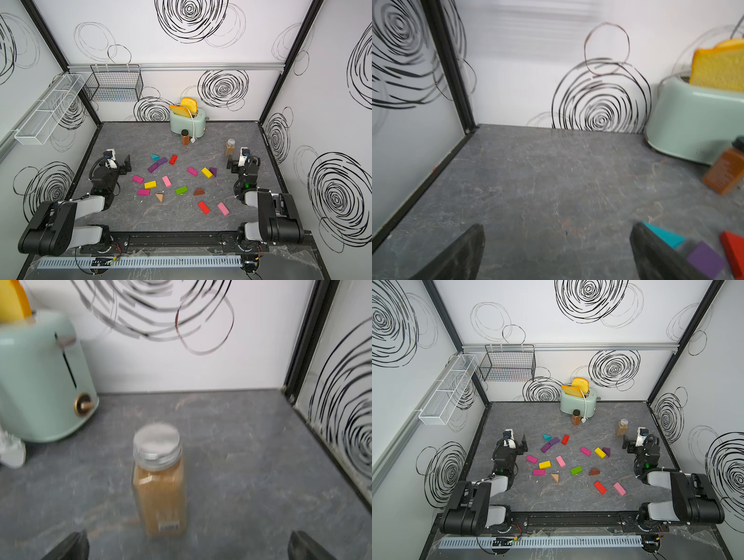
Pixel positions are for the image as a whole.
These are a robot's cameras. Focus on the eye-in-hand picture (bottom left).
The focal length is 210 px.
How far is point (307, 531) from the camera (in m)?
0.240
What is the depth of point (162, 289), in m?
0.409
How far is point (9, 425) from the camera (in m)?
0.307
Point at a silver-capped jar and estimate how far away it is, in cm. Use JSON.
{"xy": [159, 482], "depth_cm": 18.3}
